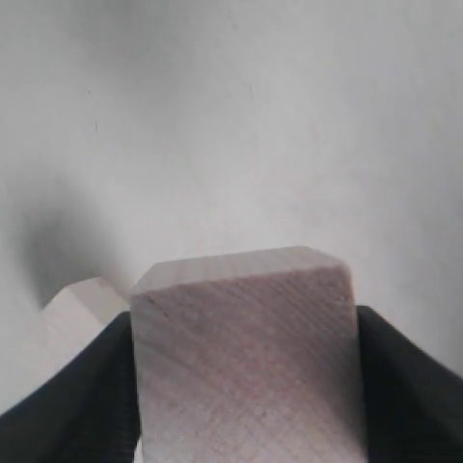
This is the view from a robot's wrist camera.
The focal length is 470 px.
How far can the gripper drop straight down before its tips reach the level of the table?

I'd estimate 109 mm.

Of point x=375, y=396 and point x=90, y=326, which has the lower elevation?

Point x=90, y=326 is lower.

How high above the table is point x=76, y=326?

Its height is 39 mm.

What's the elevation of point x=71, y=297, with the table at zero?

It's 38 mm up.

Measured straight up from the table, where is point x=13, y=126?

It's 0 mm up.

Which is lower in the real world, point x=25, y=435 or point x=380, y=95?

Point x=380, y=95 is lower.

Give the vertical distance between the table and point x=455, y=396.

It's 150 mm up.

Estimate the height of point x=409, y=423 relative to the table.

Its height is 148 mm.

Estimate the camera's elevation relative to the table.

The camera is at 228 mm.

